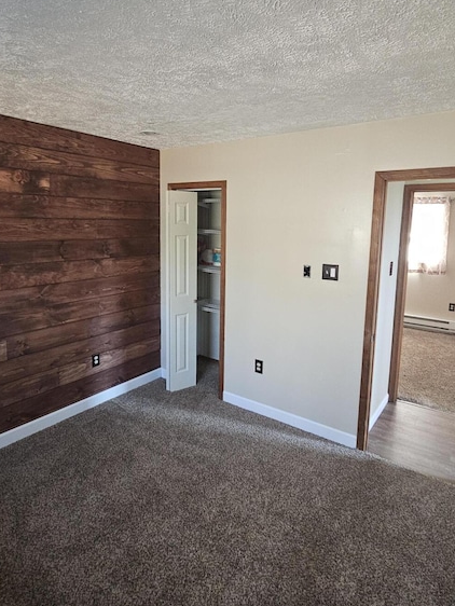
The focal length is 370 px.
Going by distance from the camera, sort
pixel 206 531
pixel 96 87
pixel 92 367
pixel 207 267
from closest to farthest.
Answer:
pixel 96 87 < pixel 206 531 < pixel 92 367 < pixel 207 267

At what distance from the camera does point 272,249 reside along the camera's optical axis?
315cm

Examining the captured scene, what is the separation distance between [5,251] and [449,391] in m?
4.42

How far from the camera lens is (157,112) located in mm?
2314

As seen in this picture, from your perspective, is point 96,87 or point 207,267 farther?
point 207,267

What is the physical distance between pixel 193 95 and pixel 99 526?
8.21ft

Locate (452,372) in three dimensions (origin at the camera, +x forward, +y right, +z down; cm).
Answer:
(460, 267, 79)

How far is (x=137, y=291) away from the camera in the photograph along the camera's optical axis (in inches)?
148

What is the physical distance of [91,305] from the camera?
3.33 metres

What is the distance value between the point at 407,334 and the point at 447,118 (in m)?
4.37

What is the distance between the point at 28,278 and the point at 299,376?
7.67ft

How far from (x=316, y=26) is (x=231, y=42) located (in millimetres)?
325

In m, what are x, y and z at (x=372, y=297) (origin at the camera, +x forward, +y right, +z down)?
(2.76, 1.06, -0.06)

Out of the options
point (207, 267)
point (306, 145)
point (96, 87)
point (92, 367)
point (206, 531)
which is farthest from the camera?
point (207, 267)

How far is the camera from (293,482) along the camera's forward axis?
2637mm

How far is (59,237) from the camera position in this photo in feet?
9.74

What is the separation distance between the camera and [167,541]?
6.99 feet

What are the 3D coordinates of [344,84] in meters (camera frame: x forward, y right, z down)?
(1.80, 0.59, -1.11)

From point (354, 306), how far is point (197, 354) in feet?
8.56

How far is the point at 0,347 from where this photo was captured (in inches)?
108

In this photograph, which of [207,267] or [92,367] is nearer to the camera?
[92,367]

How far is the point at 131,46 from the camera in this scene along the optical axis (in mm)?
1391
